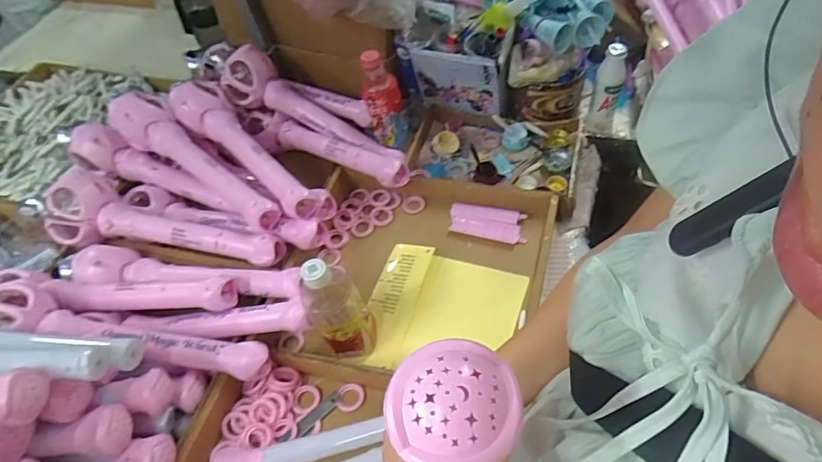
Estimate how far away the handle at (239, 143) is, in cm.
78.5
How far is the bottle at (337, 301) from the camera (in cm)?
65.1
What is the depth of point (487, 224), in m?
0.830
